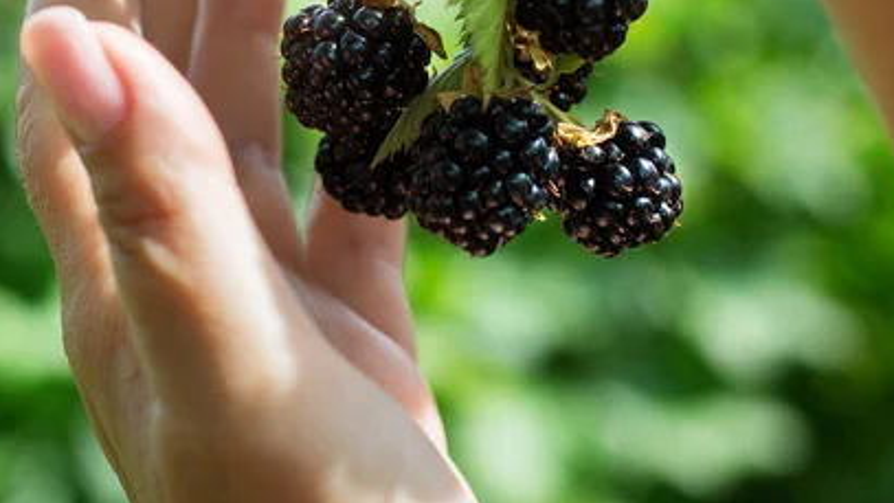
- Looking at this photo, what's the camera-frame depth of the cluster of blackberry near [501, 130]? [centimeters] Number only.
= 36.6
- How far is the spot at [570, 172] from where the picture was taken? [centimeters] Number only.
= 38.7
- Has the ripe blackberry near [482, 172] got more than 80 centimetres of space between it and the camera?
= no
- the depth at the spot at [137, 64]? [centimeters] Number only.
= 38.7
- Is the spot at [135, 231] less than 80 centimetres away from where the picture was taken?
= yes
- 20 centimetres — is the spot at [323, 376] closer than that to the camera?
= no
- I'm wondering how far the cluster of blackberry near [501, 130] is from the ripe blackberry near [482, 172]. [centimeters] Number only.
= 0.7
